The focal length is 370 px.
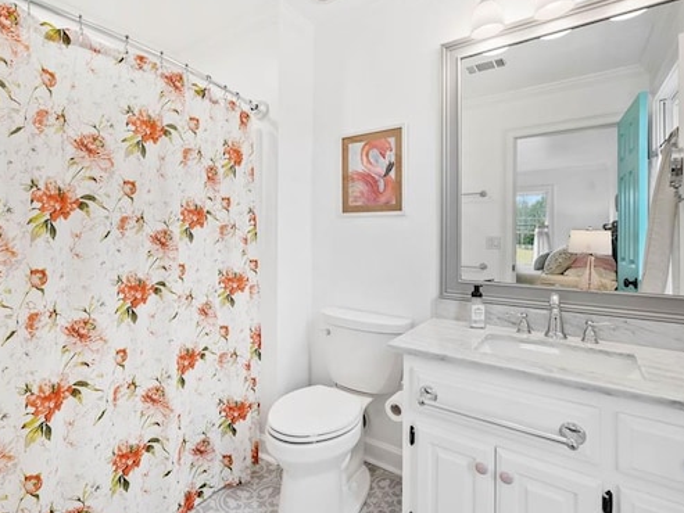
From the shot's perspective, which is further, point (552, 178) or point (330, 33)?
point (330, 33)

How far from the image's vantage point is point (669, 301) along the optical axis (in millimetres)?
1390

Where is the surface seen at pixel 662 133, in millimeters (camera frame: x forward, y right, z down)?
(1384, 1095, -428)

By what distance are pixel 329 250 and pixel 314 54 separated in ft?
3.74

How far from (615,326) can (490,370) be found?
587 mm

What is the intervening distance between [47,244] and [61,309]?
21 centimetres

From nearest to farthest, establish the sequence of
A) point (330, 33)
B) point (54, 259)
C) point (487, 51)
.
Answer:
point (54, 259)
point (487, 51)
point (330, 33)

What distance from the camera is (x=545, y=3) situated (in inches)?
54.9

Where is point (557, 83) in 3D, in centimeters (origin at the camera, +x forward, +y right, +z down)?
(154, 84, -69)

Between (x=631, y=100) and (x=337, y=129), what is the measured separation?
1240 millimetres

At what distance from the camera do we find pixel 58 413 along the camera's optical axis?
3.67ft

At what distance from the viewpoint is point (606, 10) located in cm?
144

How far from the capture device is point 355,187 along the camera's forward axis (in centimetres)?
200

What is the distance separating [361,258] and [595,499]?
125cm

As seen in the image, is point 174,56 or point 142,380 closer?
point 142,380

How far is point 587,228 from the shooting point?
1510 millimetres

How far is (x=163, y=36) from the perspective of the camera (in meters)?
2.11

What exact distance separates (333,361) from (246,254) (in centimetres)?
70

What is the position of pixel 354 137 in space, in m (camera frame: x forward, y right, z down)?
(1.99, 0.06, -0.64)

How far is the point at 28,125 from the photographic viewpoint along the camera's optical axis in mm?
1008

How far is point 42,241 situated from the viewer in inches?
41.4

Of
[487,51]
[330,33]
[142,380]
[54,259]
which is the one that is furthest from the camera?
[330,33]

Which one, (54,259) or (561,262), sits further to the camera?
(561,262)
